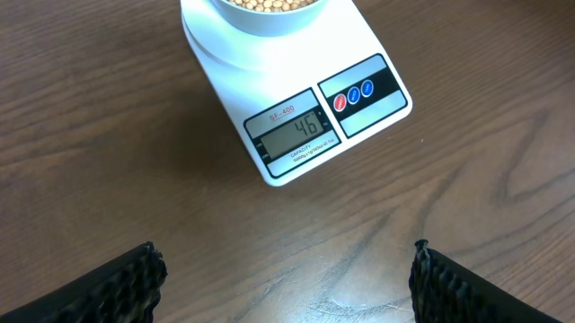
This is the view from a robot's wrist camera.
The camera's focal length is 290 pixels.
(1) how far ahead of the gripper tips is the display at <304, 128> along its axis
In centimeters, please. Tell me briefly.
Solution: Around 16.5 cm forward.
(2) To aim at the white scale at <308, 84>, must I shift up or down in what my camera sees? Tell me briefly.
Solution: I'd say up.
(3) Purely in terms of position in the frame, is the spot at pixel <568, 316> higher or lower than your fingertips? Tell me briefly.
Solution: In the frame, the spot at pixel <568, 316> appears lower than the fingertips.
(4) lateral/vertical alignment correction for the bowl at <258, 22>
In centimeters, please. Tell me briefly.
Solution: Move the gripper 2.2 cm left and 7.0 cm up.
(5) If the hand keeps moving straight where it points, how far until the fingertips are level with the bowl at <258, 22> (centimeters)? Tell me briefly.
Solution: Roughly 15.8 cm.
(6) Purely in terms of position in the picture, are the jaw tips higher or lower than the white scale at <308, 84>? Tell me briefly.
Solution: The jaw tips are lower in the picture.
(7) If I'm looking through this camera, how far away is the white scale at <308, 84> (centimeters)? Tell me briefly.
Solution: Its depth is about 25.2 cm.
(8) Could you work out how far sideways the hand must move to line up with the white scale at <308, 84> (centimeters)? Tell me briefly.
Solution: Estimate: 1.7 cm right.
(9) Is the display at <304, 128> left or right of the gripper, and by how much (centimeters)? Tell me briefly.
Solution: 1.3 cm right or so.
